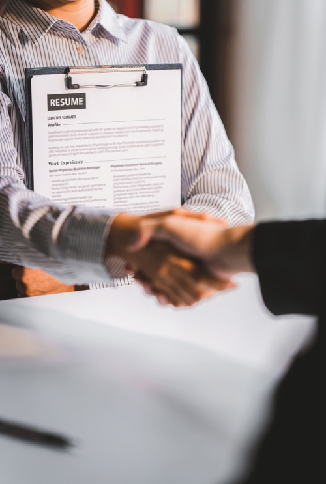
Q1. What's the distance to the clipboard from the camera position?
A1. Close to 125.9 cm.

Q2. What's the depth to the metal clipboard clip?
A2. I'd say 123.6 cm.

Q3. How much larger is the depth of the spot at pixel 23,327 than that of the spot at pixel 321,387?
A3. Depth difference is 34.7 cm.

